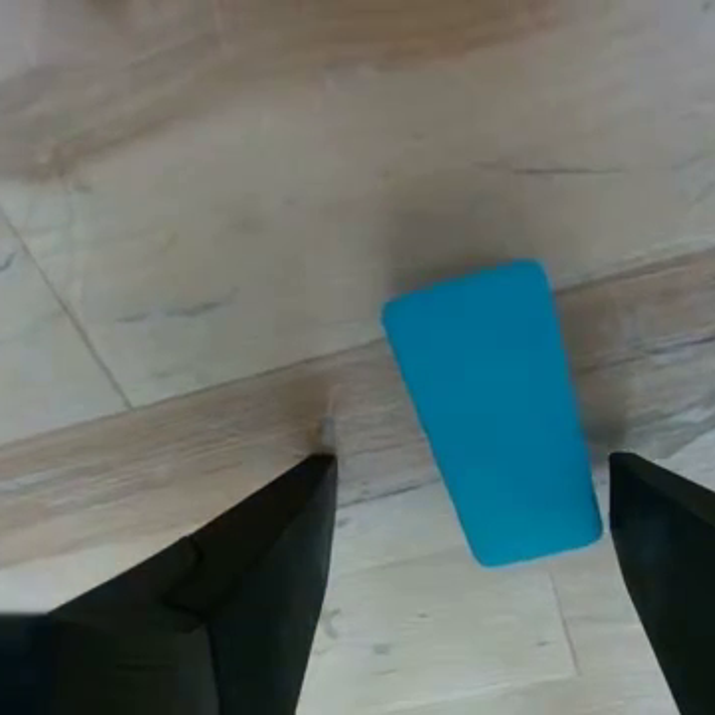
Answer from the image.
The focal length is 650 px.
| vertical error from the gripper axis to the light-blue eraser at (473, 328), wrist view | up 3.1 centimetres |
